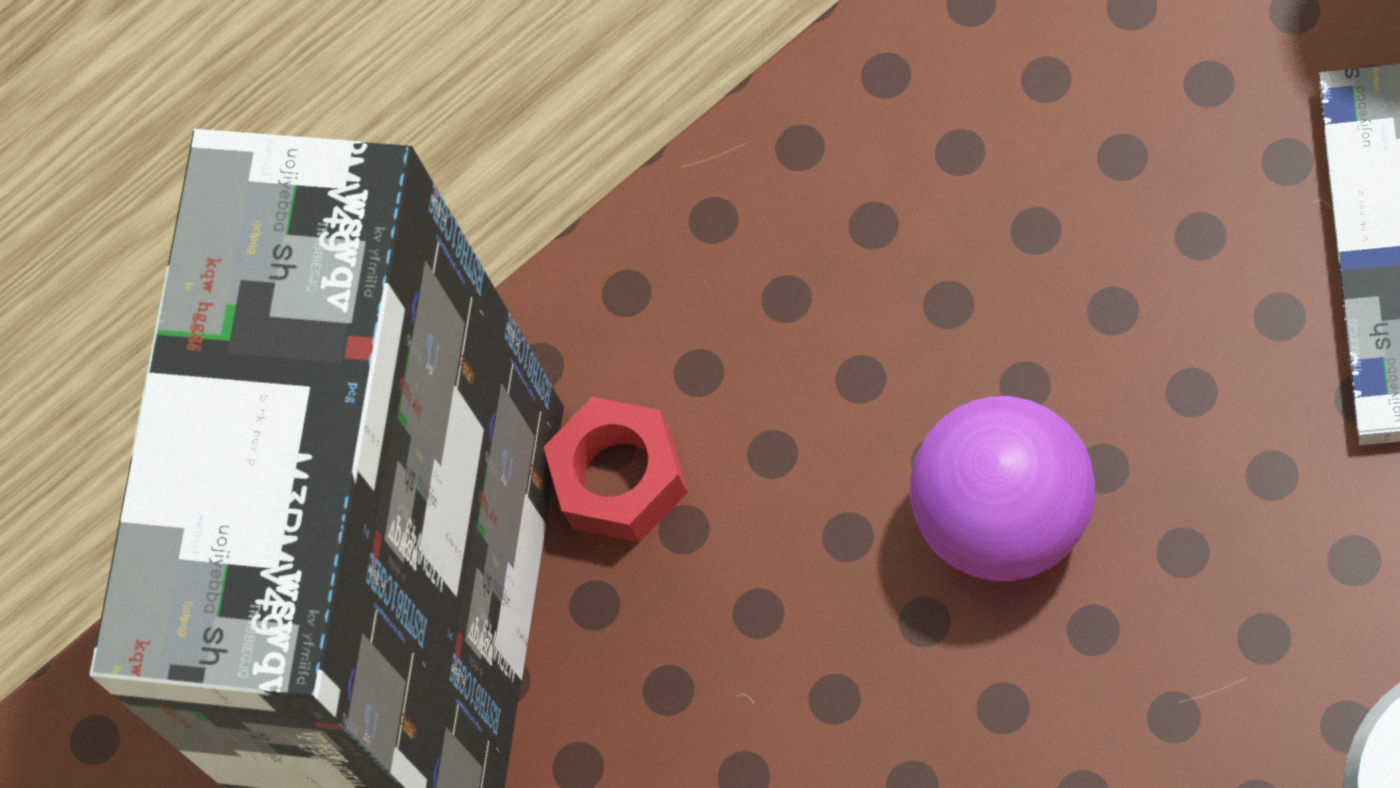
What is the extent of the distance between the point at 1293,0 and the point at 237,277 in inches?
15.73

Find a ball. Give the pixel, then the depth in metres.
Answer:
(1002, 488), 1.175 metres

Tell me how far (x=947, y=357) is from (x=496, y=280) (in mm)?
1043

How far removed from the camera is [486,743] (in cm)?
119.6

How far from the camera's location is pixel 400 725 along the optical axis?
109.2 cm

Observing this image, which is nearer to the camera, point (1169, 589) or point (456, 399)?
point (456, 399)

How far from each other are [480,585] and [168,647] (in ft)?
0.562

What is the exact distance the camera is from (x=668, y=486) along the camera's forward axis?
4.036ft

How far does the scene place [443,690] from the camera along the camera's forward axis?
44.77 inches

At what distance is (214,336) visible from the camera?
1042 mm

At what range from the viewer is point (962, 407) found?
1.200 meters

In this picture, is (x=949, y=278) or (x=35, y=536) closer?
(x=949, y=278)

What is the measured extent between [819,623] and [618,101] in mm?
1099

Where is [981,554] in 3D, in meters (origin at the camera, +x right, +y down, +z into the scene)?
(0.085, 0.049, 1.184)

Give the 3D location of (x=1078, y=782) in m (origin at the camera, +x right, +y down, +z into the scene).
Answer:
(0.116, 0.119, 1.200)

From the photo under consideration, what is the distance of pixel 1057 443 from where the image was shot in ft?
3.885

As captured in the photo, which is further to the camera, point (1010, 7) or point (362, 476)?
point (1010, 7)

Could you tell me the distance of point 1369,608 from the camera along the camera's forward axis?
120.3cm
